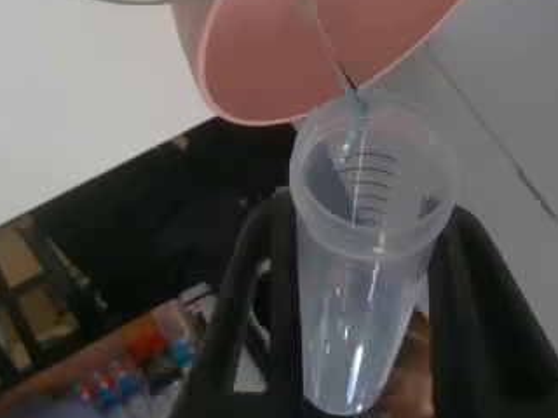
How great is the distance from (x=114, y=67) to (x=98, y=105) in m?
0.029

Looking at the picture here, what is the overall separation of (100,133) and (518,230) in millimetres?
318

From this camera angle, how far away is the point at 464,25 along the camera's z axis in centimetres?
39.2

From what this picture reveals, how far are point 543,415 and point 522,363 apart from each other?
11 millimetres

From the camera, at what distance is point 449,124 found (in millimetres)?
459

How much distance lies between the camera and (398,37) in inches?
11.46

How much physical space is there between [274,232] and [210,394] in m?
0.041

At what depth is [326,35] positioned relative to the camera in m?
0.292

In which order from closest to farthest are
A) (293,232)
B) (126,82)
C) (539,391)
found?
(539,391)
(293,232)
(126,82)

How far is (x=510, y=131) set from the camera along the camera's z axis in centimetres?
40.0

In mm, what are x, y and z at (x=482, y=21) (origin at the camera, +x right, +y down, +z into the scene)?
(135, -124, 374)

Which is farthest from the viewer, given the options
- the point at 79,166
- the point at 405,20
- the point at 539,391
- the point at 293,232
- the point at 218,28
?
the point at 79,166

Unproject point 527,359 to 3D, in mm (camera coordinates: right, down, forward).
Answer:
(37, 23, 82)

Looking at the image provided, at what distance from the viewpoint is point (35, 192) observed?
0.358 metres

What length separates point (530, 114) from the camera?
37.3cm

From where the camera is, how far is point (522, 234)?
1.441 ft

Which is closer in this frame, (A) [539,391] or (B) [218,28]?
(A) [539,391]

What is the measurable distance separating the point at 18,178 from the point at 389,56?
22.0cm

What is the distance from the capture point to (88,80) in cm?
29.8

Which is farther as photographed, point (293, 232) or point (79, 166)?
point (79, 166)

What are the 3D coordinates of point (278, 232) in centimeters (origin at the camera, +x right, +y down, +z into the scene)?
(0.0, 0.5, 11.2)

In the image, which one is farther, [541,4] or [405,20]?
[541,4]

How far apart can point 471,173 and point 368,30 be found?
212mm
